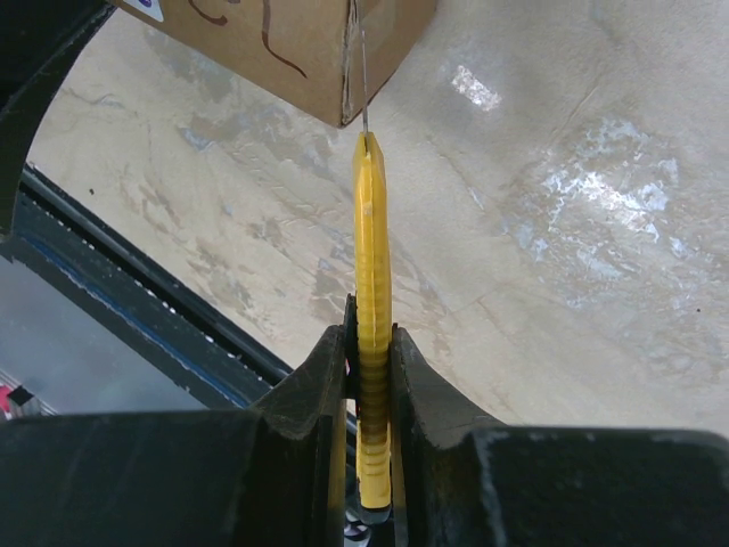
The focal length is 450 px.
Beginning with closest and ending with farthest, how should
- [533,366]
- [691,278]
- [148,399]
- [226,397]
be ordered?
[691,278], [533,366], [226,397], [148,399]

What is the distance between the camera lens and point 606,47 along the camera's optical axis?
16.3 centimetres

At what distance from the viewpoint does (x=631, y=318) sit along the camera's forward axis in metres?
0.22

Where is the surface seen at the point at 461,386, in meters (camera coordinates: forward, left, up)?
(0.300, -0.059, -0.071)

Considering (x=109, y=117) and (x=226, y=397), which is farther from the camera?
(x=226, y=397)

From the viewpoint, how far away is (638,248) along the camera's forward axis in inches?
7.84

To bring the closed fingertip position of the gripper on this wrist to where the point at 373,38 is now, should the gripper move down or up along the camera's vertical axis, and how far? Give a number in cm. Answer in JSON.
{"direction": "up", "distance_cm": 9.2}

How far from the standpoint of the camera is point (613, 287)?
215mm

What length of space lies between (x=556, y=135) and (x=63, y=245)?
1.423 ft

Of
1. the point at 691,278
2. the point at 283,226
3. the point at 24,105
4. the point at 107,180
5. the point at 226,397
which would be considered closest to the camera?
the point at 24,105

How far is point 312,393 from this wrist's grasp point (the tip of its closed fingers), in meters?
0.06

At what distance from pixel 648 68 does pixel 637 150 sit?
31mm

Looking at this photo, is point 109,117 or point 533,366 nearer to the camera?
point 533,366

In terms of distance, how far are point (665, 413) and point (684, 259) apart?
9.8cm

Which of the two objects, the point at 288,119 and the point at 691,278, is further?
the point at 288,119

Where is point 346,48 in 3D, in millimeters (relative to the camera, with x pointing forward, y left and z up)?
(130, 8, 67)

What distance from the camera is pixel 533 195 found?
20.6 cm

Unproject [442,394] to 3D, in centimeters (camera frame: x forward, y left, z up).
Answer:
(8.8, -1.4, -2.2)

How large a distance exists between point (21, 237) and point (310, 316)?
0.33 metres

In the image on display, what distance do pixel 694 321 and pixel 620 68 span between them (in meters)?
0.12

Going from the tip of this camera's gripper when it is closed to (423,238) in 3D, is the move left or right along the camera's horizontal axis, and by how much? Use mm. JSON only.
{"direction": "right", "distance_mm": 29}

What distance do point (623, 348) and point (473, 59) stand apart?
16.1cm

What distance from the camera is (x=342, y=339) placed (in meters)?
0.13

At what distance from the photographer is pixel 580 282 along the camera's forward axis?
0.723 ft

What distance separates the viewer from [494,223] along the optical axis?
222 millimetres

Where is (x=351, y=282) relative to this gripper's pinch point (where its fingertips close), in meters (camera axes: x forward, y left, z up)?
(0.139, 0.013, 0.017)

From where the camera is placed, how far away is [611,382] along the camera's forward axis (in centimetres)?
24.6
